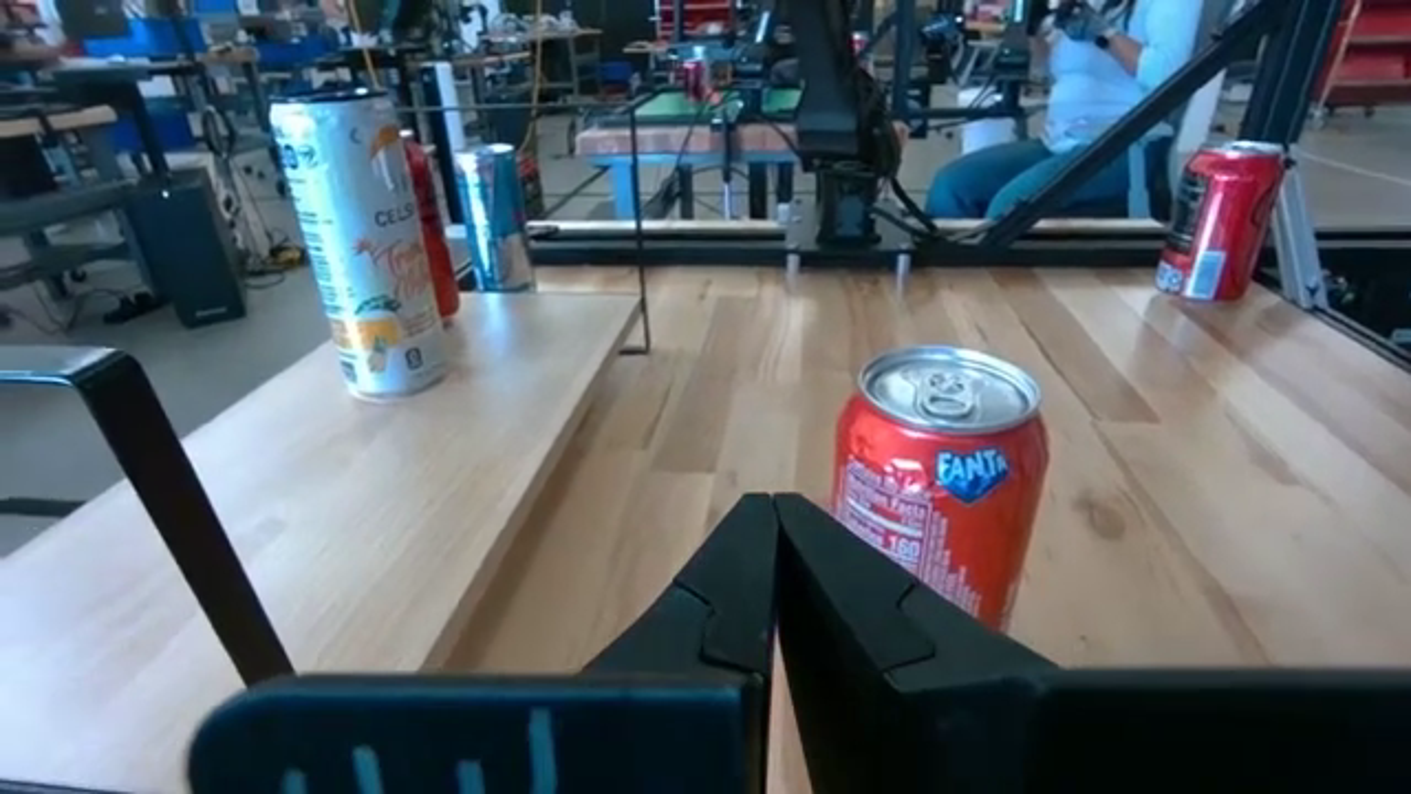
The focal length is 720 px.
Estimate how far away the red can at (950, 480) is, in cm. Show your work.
Physical size ≈ 6.1 cm
Endpoints: (835, 451), (1036, 503)
Apparent size = √((1036 − 835)² + (503 − 451)²) = 208 px
Depth = focal length × physical size ÷ apparent size = 720 × 6.1 ÷ 208 = 21.1 cm
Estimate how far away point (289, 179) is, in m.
0.345
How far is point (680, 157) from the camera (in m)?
1.798
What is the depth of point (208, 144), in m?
3.651
